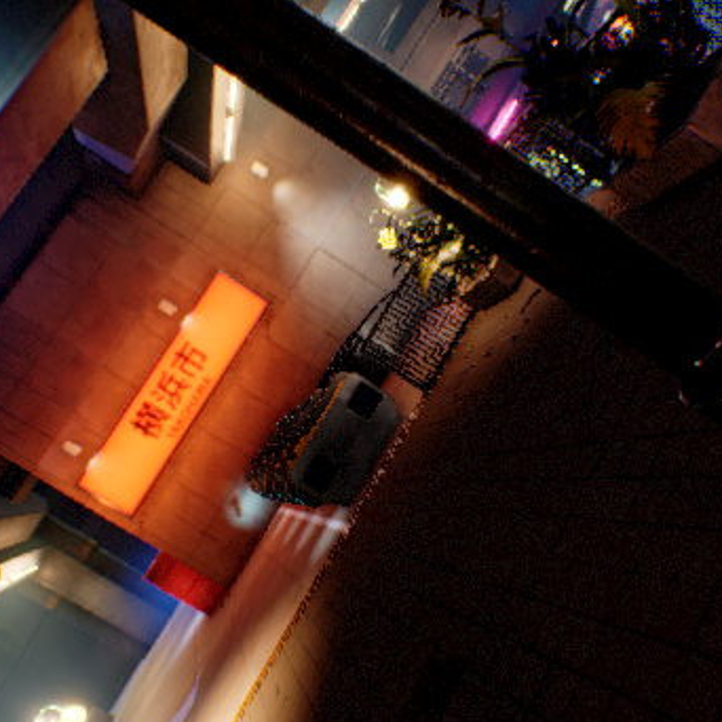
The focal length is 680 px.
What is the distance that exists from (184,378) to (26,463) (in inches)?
177

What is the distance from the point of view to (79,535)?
94.3ft

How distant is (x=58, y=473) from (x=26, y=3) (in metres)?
10.5

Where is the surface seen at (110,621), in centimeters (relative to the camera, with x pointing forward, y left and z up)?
(2789, 1102, -1151)

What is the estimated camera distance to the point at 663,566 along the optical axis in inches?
133

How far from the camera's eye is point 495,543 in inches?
202

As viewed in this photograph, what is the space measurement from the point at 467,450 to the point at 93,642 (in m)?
38.3

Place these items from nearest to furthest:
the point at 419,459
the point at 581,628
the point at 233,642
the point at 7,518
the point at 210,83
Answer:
the point at 581,628
the point at 419,459
the point at 233,642
the point at 210,83
the point at 7,518

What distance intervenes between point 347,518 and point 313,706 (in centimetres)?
366

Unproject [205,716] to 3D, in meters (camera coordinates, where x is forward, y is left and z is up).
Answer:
(10.46, 2.57, -5.89)

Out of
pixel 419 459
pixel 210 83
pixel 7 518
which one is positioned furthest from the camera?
pixel 7 518

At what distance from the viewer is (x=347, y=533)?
934cm

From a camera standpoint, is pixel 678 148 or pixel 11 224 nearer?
pixel 678 148

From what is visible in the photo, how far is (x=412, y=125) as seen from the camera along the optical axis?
1.26 metres

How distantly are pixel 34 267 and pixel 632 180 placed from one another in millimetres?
15444

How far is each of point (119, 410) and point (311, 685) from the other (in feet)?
39.1

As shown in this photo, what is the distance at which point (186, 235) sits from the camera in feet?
60.2

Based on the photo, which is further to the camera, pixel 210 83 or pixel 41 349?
pixel 41 349

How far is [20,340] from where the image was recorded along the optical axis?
55.1 ft

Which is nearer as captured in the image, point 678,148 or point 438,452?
point 678,148

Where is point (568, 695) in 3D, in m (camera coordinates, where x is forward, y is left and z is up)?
(3.36, -1.04, -1.71)

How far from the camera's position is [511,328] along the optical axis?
8228mm

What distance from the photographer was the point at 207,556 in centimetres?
1692
